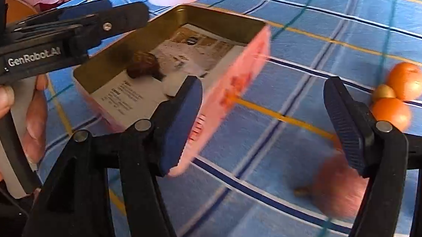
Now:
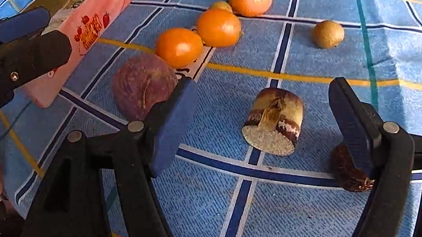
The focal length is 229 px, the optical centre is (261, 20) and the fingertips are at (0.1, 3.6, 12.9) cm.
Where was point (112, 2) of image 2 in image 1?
[257, 60]
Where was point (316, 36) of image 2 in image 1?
out of view
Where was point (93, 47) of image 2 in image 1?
[235, 110]
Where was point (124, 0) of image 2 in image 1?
[265, 57]
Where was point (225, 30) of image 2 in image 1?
[400, 119]
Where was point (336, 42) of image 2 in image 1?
out of view
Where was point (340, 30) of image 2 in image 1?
out of view
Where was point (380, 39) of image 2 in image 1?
out of view
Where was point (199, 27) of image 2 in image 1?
[376, 112]
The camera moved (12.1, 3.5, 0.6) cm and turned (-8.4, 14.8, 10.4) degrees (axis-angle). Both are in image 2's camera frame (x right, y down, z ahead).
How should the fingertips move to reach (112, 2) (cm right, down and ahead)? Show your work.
Match in image 1: (257, 60)
Lens distortion: too large to triangulate
Depth by eye ≈ 23.8 cm
Right of the camera ≈ -18.5 cm
Down from the camera ≈ -2.2 cm
From the fingertips = (right, down, depth) − fingertips = (-18.5, -2.2, 23.8) − (0.1, 3.6, 12.9) = (-18.6, -5.8, 10.9) cm
Between the fingers? no
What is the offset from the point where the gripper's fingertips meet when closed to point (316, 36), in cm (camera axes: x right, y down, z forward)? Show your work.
Match in image 1: out of view, so can't triangulate
Depth by eye ≈ 20.0 cm
Right of the camera = (x − centre x) × depth / focal length = (316 − 261) × 20.0 / 229 = 4.8 cm
Down from the camera = (y − centre y) × depth / focal length = (36 − 20) × 20.0 / 229 = 1.4 cm
From the fingertips = (right, down, depth) − fingertips = (4.8, 1.4, 20.0) − (0.1, 3.6, 12.9) = (4.7, -2.2, 7.1) cm
Between the fingers? no
